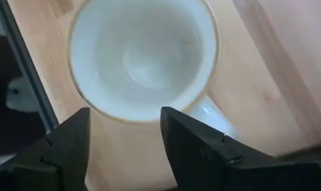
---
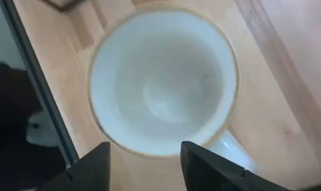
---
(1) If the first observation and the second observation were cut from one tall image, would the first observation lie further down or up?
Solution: down
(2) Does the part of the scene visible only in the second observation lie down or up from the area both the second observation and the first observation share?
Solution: up
